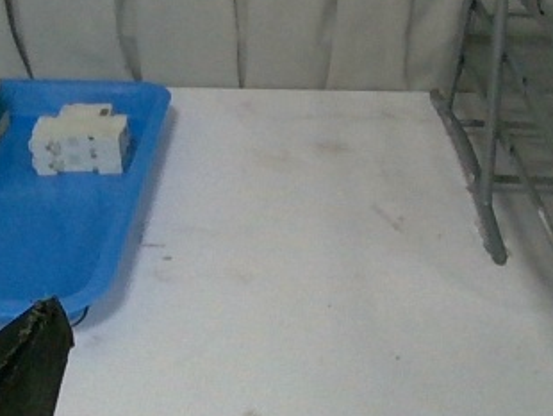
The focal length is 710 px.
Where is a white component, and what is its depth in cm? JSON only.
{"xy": [84, 138], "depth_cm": 60.1}
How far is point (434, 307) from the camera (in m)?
0.482
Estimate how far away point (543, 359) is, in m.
0.444
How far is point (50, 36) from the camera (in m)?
0.715
